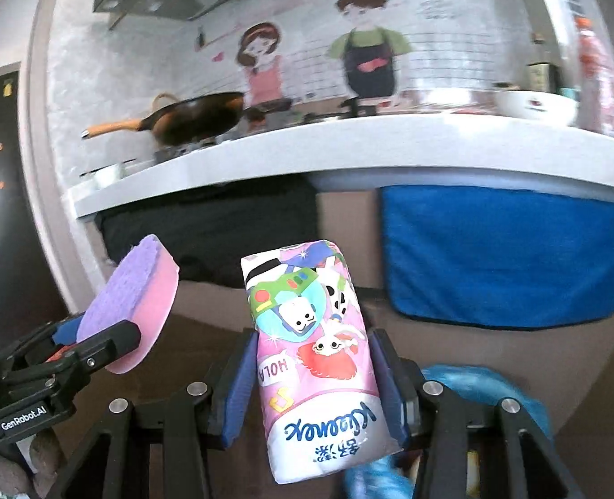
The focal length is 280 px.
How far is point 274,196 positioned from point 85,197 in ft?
2.109

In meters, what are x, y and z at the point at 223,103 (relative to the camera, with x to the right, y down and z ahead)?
(-0.228, -0.399, 0.657)

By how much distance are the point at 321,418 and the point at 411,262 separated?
248 mm

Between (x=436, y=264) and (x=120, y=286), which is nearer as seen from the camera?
(x=120, y=286)

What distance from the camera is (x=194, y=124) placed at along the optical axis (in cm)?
64.5

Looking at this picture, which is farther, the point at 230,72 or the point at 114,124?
the point at 230,72

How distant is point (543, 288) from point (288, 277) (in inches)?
11.99

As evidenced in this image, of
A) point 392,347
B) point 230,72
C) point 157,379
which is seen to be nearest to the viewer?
point 392,347

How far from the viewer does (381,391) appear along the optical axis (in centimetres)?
8.9

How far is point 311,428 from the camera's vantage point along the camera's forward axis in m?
0.082

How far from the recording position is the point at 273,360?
0.339 feet

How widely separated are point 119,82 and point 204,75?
0.365 m

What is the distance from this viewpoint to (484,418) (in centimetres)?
6.0

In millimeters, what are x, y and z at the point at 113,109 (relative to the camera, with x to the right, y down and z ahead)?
(-726, -535, 750)

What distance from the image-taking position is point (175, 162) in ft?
1.239

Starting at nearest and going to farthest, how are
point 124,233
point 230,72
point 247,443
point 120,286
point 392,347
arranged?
point 392,347 < point 120,286 < point 247,443 < point 124,233 < point 230,72

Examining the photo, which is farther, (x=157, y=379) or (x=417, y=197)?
(x=157, y=379)

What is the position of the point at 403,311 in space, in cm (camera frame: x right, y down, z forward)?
(12.3, 7.8, 33.1)

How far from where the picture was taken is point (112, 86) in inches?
28.25

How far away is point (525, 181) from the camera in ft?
0.719

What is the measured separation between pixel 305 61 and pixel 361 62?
0.190m

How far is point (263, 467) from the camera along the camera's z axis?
0.250 m

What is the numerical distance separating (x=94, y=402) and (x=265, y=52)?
1117 millimetres
